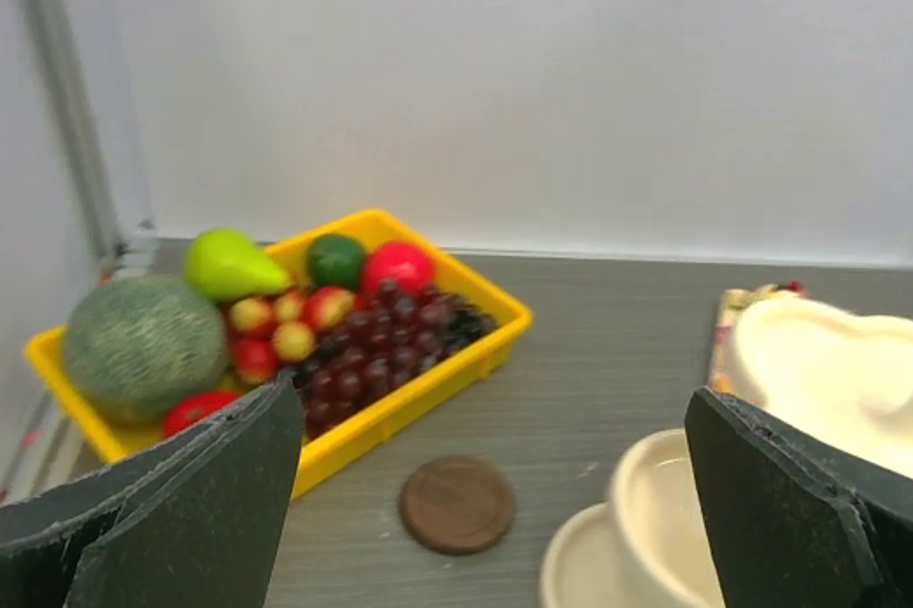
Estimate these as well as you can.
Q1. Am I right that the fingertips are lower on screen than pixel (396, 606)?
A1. No.

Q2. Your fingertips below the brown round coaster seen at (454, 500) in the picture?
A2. No.

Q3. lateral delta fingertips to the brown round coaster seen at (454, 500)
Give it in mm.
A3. 42 mm left.

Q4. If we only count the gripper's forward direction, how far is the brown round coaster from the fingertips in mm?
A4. 160 mm.

